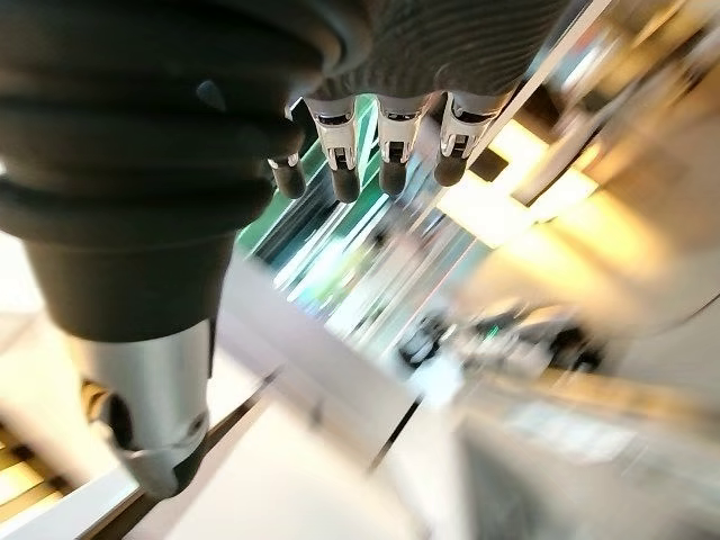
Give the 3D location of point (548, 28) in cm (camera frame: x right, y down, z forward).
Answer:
(4.0, -5.1, 7.0)

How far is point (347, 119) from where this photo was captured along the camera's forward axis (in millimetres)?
147

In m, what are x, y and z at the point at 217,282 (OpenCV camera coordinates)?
(-0.025, -0.001, 0.070)

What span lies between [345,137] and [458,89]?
0.246ft

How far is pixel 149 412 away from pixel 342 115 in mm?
123

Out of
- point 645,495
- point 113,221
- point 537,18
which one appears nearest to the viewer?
point 113,221

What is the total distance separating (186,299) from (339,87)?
0.210 feet

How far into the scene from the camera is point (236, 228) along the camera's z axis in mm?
66

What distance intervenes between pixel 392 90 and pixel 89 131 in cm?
7.1

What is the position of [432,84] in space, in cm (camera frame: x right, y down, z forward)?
(2.2, -5.0, 8.9)

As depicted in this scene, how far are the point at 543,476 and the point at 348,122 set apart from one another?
247 millimetres

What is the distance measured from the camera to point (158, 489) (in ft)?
0.262

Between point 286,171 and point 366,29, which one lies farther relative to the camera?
point 286,171

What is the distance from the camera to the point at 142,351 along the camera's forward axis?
0.062m

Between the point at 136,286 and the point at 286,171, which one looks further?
the point at 286,171

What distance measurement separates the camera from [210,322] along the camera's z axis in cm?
7.6

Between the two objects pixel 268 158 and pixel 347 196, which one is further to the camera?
pixel 347 196

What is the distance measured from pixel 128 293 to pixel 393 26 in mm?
70

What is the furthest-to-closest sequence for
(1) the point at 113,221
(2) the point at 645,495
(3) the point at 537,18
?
(2) the point at 645,495, (3) the point at 537,18, (1) the point at 113,221

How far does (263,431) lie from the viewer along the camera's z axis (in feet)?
3.750

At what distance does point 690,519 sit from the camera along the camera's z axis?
0.141 meters

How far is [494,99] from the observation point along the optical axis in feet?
0.315

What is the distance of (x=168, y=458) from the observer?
76 millimetres
